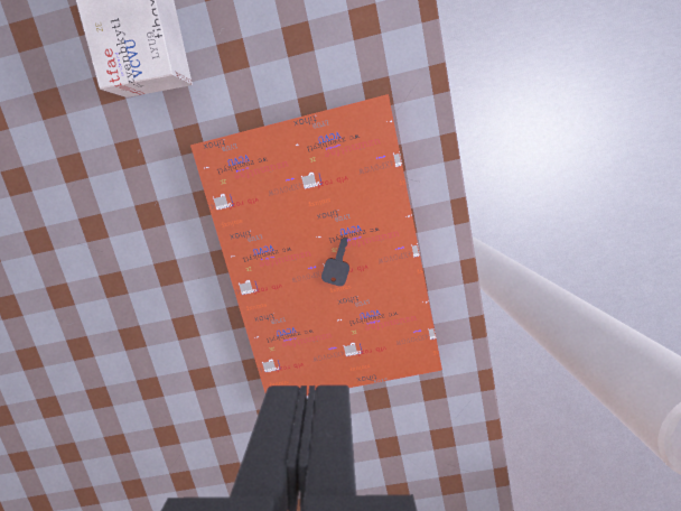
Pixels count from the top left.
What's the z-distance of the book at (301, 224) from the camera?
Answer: Approximately 13.0 inches.
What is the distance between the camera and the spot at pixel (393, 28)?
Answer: The depth is 12.3 inches.
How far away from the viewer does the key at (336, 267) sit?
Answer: It's roughly 13.1 inches from the lens.
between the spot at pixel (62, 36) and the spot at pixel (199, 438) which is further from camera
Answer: The spot at pixel (199, 438) is farther.
